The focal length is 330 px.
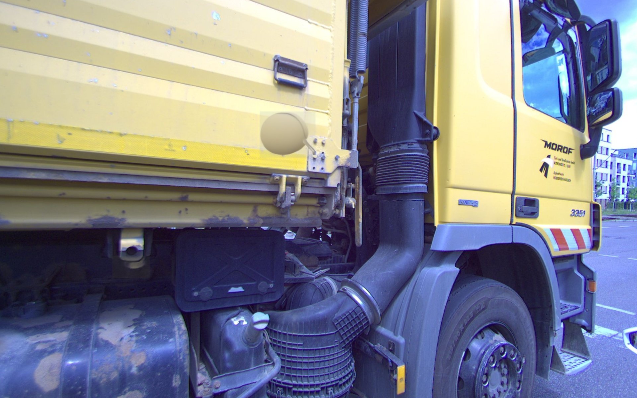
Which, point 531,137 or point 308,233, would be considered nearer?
point 531,137

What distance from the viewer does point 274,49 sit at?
3.63 ft

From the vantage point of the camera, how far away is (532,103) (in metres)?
1.95

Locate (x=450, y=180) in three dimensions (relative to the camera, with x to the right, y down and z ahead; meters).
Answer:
(0.59, -0.08, 1.45)

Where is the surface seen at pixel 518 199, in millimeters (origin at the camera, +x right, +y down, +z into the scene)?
(1146, 6, 1864)

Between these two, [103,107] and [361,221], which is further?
[361,221]

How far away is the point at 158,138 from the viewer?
1.25m

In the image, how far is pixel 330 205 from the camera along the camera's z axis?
104 inches

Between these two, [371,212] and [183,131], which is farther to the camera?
[371,212]

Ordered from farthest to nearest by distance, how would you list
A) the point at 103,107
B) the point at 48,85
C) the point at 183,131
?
the point at 183,131
the point at 103,107
the point at 48,85

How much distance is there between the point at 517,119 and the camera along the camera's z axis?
184cm

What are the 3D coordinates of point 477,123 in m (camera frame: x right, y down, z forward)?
(0.78, -0.36, 1.61)

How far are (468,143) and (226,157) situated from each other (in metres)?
1.08

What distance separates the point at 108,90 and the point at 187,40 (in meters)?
0.35

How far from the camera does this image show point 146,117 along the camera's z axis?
4.03 ft

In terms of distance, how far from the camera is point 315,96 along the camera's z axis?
4.02 feet

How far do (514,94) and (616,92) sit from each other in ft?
3.03

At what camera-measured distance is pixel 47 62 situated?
3.43 ft

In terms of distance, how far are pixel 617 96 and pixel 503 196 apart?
1146 mm

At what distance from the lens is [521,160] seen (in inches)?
77.0

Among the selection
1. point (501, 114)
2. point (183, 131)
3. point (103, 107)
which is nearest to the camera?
point (103, 107)

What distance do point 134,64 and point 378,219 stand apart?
1274mm

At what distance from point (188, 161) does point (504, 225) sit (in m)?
1.63
